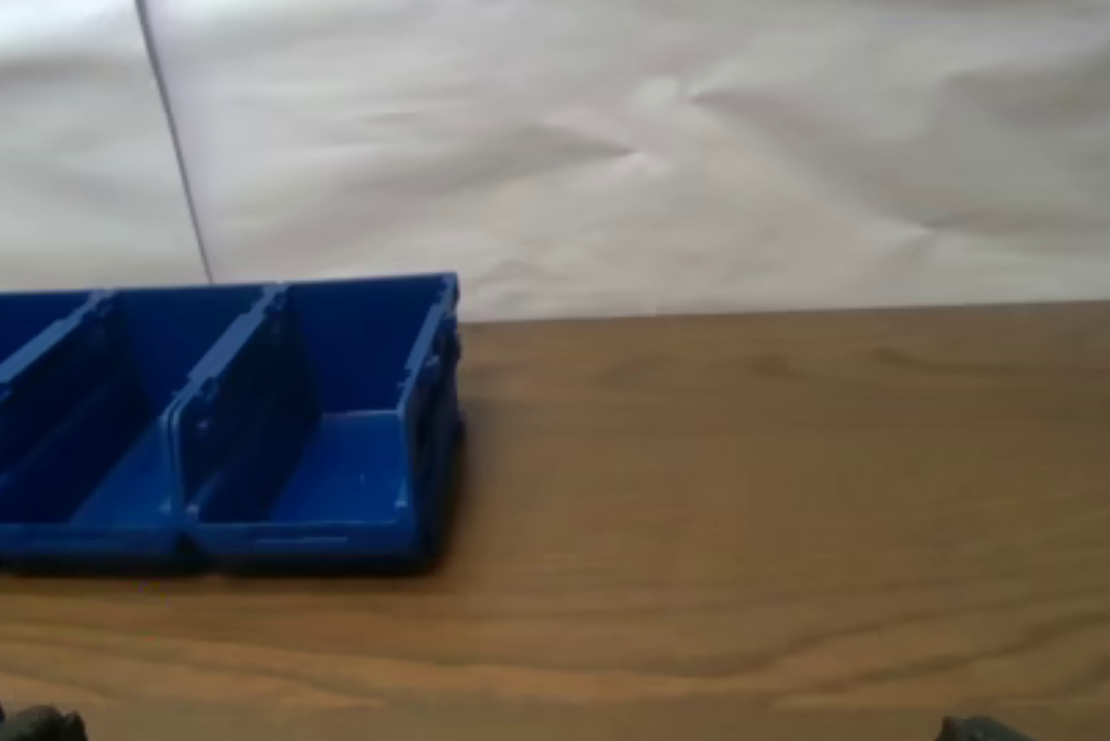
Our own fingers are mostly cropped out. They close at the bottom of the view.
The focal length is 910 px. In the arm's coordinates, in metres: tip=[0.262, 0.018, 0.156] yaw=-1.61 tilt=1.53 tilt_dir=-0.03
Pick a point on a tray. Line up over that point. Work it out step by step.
Tray: pixel (125, 433)
Where the gripper would land: below the picture
Error right in the picture ≈ -0.227 m
Error up in the picture ≈ 0.333 m
Picture right, in the arm's axes = (cos(yaw), sin(yaw)) = (cos(-1.61), sin(-1.61)) = (-0.039, -0.999)
Picture up, in the arm's axes = (-sin(yaw), cos(yaw)) = (0.999, -0.039)
Move = error right × picture right + error up × picture up = -0.227 × (-0.039, -0.999) + 0.333 × (0.999, -0.039) = (0.342, 0.214) m
New position = tip + move = (0.262, 0.018) + (0.342, 0.214) = (0.604, 0.232) m
Length of the move = √(0.342² + 0.214²) = 0.403 m
Lined up before the move (within 0.02 m)? 0.403 ≥ 0.02, so no
